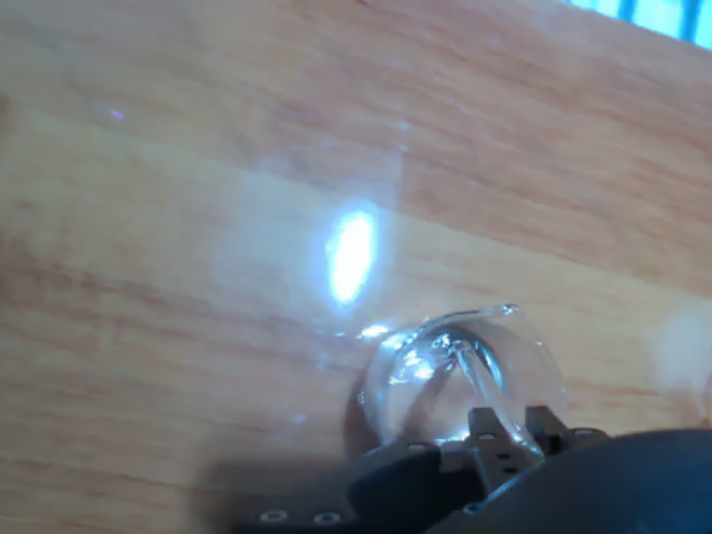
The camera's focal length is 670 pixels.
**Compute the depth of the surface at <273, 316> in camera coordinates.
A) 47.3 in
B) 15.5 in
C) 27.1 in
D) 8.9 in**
B

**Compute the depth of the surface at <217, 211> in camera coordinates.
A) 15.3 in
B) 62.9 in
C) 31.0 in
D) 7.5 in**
A

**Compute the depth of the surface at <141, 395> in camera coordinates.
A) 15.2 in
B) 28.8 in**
A

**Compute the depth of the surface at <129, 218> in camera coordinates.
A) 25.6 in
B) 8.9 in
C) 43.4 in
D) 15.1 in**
D

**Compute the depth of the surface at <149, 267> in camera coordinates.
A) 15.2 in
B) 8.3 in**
A

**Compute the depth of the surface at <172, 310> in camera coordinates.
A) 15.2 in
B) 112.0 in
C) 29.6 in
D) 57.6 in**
A

